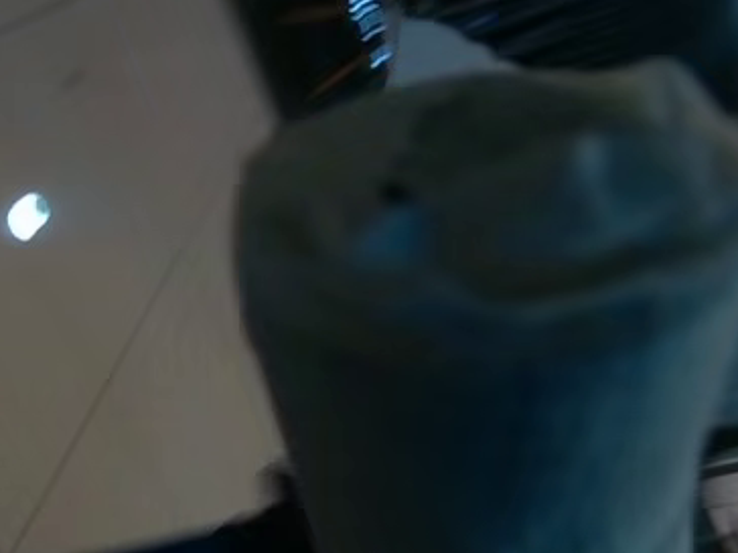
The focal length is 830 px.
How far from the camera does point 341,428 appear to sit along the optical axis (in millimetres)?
66

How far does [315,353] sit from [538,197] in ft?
0.079

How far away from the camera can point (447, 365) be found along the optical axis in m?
0.074

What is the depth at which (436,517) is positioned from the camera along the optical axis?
0.208 feet

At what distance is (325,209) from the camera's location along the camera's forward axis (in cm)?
7.2

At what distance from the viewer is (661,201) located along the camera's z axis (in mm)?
65

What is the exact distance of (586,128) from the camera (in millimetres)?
70

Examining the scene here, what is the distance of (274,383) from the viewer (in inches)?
2.79

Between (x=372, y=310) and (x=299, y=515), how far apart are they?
4.6cm

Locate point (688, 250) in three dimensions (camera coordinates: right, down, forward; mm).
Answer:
(25, -2, 64)

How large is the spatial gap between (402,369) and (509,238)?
0.64 inches

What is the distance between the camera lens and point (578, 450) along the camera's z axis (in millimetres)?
69

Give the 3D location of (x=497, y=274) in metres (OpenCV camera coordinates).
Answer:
(0.012, 0.000, 0.075)

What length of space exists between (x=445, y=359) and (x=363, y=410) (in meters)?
0.012

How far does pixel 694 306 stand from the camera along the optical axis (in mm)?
66

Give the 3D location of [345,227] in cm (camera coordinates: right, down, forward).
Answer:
(-0.2, -0.4, 7.4)

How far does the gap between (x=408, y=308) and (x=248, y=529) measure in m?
0.057
